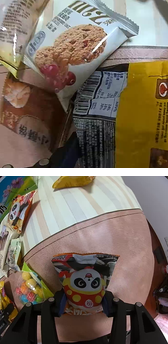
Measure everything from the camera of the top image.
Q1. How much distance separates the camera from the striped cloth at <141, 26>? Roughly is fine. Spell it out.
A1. one hundred thirty-three millimetres

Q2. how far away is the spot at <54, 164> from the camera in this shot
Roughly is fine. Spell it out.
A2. seventy-three millimetres

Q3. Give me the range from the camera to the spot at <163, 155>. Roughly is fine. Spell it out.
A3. sixty millimetres

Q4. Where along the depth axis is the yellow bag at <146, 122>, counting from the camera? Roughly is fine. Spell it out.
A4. seventy-two millimetres

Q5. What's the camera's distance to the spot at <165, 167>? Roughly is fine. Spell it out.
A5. fifty-seven millimetres

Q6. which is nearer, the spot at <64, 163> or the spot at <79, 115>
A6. the spot at <64, 163>

